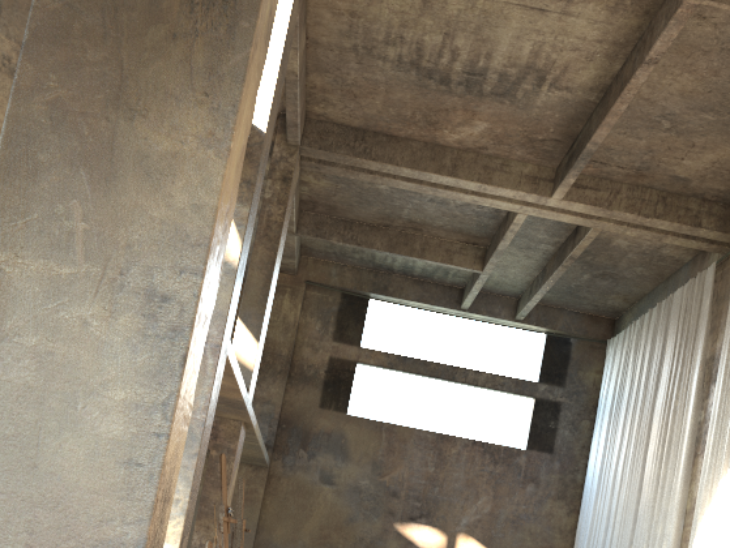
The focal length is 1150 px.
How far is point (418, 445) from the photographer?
2900 cm

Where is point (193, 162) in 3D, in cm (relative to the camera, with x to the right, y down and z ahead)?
(-83, -53, 569)

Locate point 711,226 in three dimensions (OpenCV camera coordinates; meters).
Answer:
(6.15, -0.82, 20.80)

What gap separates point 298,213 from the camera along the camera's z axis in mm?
25723

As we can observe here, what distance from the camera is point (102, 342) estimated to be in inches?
215

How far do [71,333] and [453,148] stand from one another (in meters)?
15.9

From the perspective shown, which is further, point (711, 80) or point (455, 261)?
point (455, 261)

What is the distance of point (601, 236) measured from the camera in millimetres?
23896

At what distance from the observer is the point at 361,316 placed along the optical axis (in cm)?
2976

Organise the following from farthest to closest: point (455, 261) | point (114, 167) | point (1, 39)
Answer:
point (455, 261)
point (1, 39)
point (114, 167)

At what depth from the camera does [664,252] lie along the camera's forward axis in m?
24.1

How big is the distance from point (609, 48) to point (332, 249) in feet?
43.2

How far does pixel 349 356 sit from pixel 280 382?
1940 mm

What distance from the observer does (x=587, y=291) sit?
27.9 m

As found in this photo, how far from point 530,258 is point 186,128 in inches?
829

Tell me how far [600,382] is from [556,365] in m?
1.20

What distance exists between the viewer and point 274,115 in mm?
13602

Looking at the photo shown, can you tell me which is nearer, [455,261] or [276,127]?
[276,127]

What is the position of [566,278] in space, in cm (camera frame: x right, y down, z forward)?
(471, 13, 2717)

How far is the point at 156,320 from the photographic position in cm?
549

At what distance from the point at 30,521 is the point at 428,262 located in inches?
834

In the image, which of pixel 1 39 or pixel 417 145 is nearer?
pixel 1 39

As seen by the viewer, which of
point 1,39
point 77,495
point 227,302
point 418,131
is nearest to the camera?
point 77,495
